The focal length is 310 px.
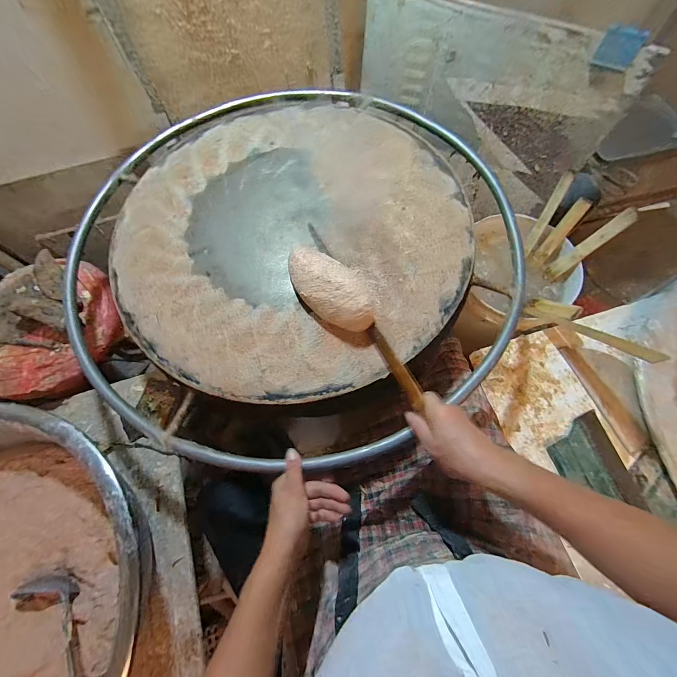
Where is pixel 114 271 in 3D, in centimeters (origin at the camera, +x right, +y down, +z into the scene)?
(-39.2, -11.8, 54.4)

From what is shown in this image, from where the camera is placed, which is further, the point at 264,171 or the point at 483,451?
the point at 264,171

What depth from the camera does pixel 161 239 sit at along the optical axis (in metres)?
0.561

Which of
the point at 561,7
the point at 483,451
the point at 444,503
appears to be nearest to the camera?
the point at 483,451

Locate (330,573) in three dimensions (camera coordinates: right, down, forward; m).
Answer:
(-0.012, 0.347, 0.460)

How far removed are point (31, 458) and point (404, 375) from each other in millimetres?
704

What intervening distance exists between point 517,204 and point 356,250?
2.148 ft

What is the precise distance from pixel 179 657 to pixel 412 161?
97.4 centimetres

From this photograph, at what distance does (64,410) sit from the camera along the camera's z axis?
679 mm

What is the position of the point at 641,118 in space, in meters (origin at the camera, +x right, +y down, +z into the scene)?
(1.038, -0.755, 1.064)

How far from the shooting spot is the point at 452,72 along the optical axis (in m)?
0.739

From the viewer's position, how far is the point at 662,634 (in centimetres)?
22.1

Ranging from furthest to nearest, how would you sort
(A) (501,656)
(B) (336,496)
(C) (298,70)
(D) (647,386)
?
(C) (298,70) > (D) (647,386) > (B) (336,496) > (A) (501,656)

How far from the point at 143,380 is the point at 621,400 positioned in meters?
0.994

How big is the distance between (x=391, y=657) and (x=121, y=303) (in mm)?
578

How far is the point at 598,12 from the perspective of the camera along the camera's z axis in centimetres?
91.4

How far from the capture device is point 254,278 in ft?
1.710

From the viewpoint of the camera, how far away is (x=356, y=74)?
0.826m

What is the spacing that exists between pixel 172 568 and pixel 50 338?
54.1cm

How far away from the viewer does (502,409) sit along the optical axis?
0.618 meters

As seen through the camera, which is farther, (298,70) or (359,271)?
(298,70)

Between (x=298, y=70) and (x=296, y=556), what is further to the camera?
(x=298, y=70)

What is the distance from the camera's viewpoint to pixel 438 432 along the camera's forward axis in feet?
1.235
